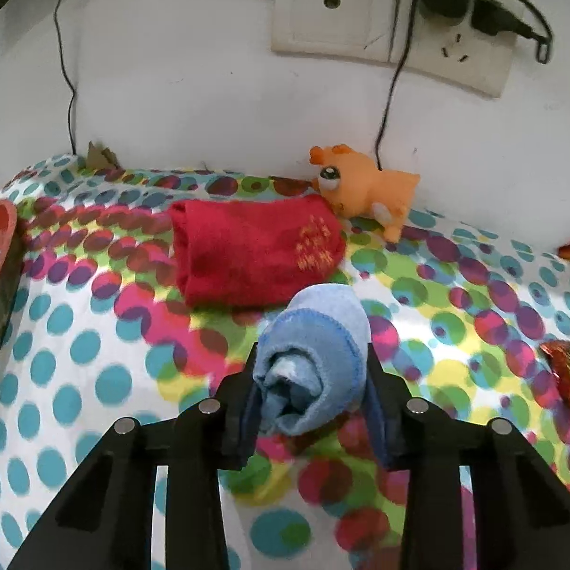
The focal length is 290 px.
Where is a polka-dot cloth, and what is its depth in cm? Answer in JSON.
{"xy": [103, 341], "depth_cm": 13.0}
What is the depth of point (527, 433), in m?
0.11
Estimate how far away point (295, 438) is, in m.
0.11
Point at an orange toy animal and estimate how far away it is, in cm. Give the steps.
Position in the image: (357, 190)
Edges: (319, 173), (409, 211)
Size in the image = √((409 - 319)² + (211 - 173)²) = 98 px
Physical size ≈ 6.2 cm
Distance from the camera = focal length · physical size / size in the image = 290 · 6.2 / 98 = 18.3 cm
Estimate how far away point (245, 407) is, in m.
0.08
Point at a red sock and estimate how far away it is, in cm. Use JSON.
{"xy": [239, 253], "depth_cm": 12.7}
